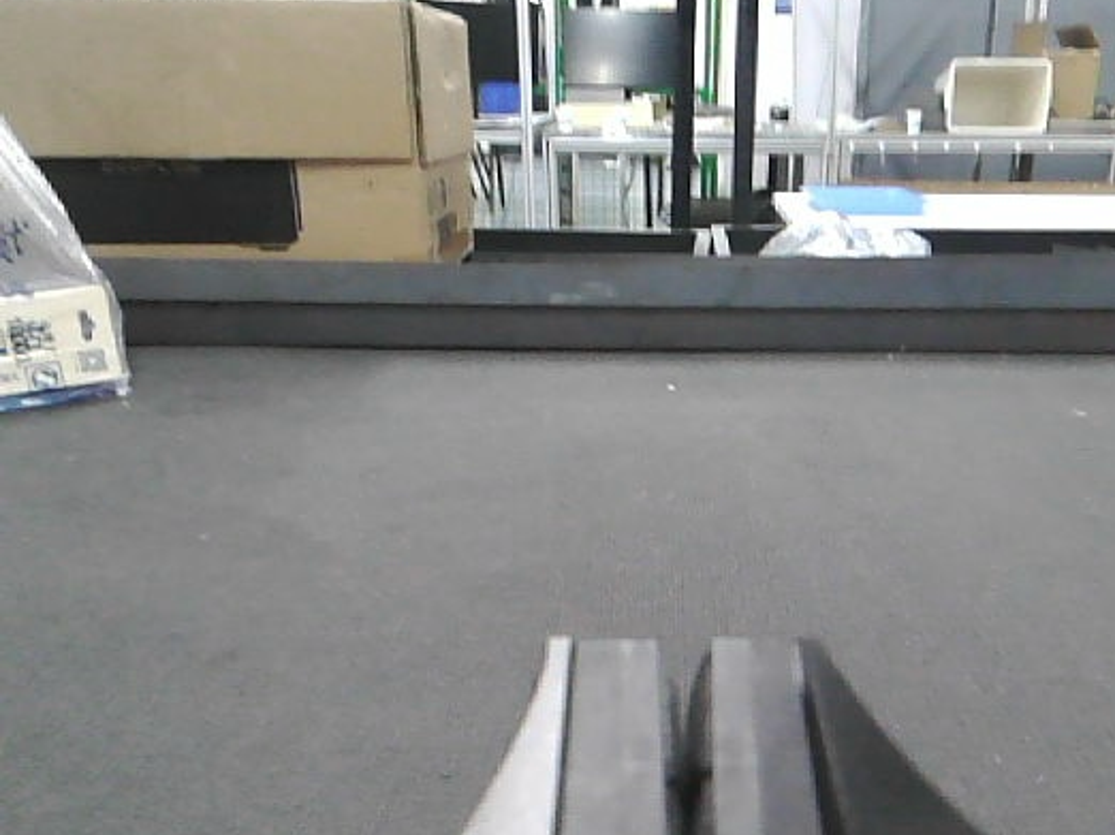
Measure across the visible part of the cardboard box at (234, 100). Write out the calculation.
Actual size: about 12.2 cm
Endpoints: (234, 157), (236, 1)
Apparent size = sqrt((236 - 234)^2 + (157 - 1)^2) = 156 px
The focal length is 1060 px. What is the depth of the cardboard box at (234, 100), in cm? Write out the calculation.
Depth = focal length * actual size / apparent size = 1060 * 12.2 / 156 = 82.9 cm
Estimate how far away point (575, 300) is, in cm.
89.6
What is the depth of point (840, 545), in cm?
55.2
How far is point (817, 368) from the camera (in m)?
0.860
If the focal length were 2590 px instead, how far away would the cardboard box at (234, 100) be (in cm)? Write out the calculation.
Depth = focal length * actual size / apparent size = 2590 * 12.2 / 156 = 202.6 cm
